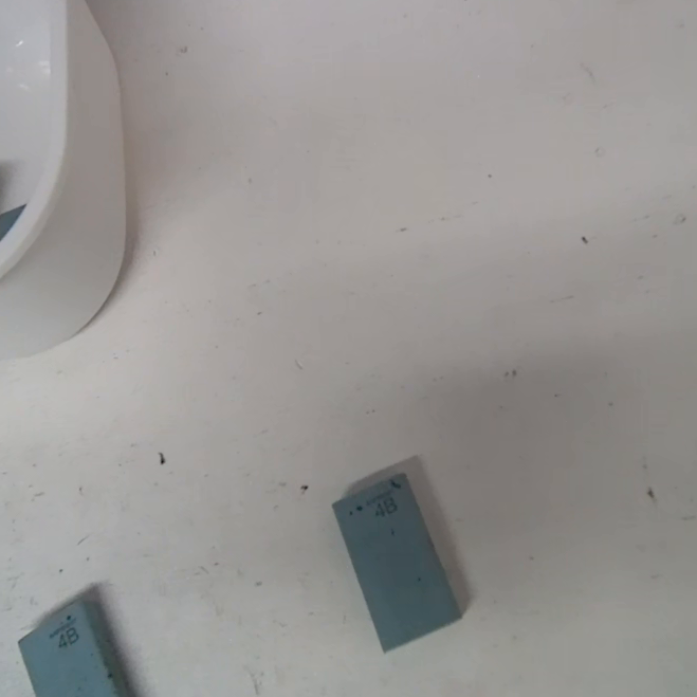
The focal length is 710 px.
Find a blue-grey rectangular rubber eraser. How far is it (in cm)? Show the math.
Position in the image: (398, 570)
Endpoints: (356, 576), (433, 545)
Size in pixels = √((433 - 356)² + (576 - 545)²) = 83 px
True size ≈ 2.5 cm
Depth = focal length × true size / size in pixels = 710 × 2.5 / 83 = 21.4 cm
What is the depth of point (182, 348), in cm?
25.8
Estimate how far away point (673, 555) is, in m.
0.21
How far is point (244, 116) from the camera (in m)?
0.28
